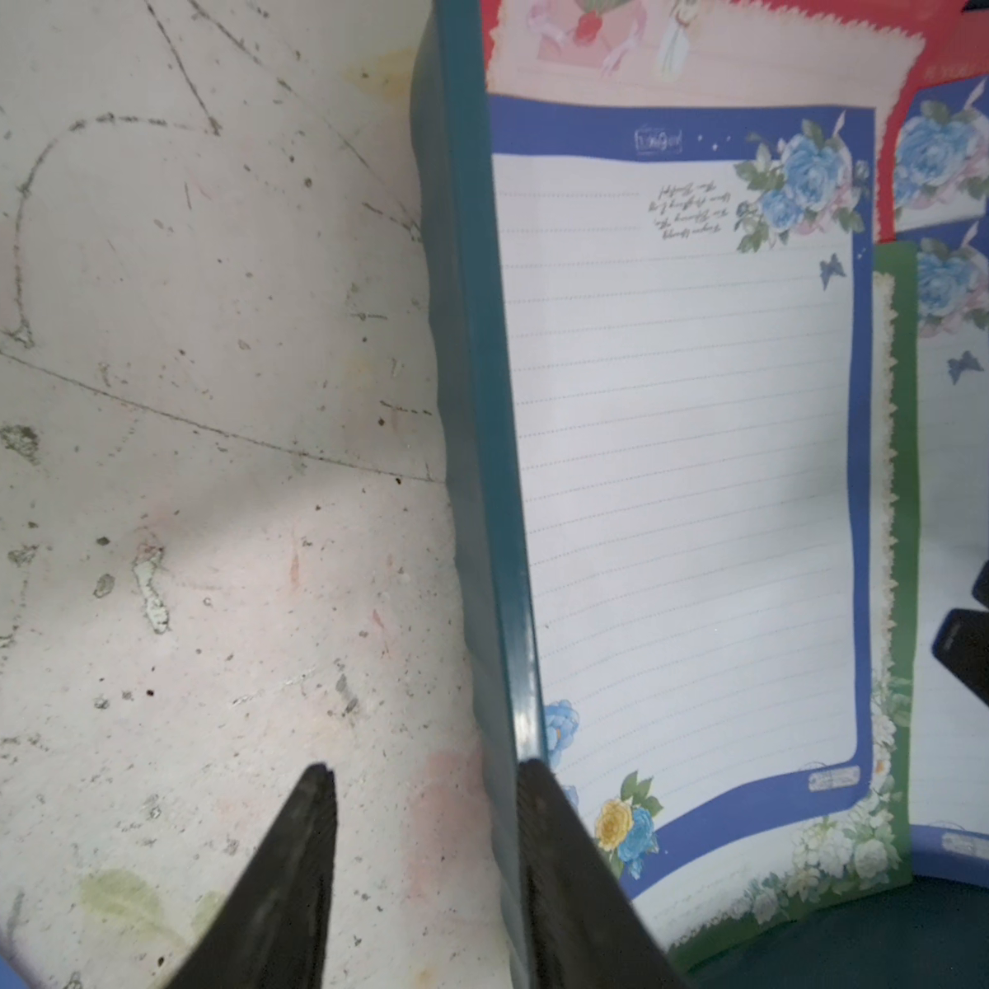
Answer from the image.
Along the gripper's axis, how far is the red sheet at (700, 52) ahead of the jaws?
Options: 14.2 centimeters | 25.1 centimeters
14.2 centimeters
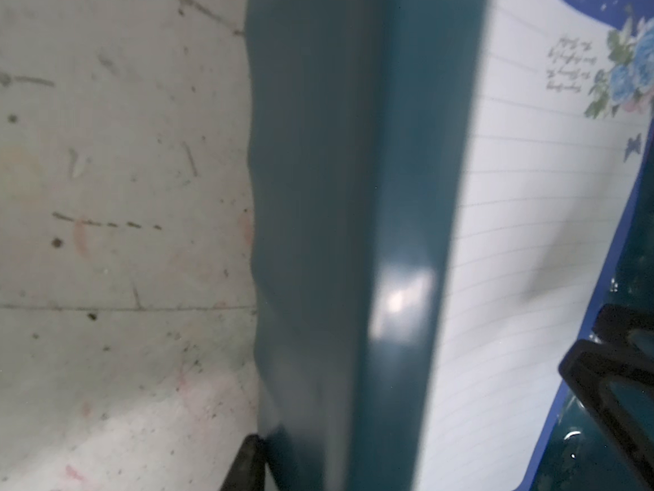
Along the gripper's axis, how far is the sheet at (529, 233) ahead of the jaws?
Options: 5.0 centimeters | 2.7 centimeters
5.0 centimeters
